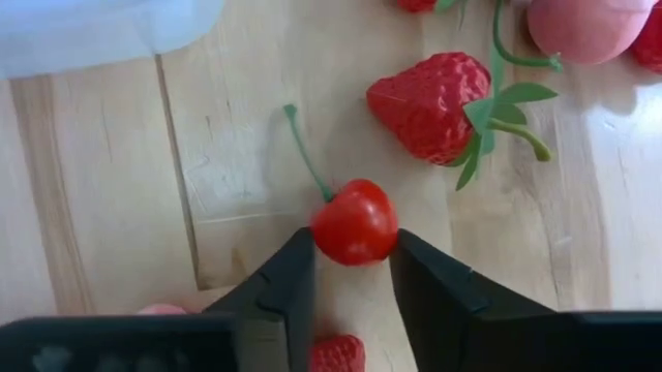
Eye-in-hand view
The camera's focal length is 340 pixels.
Input: Determine whether the strawberry located at (338, 351) is within 0.05 meters of the end-effector fingertips.
[a] No [b] Yes
Output: b
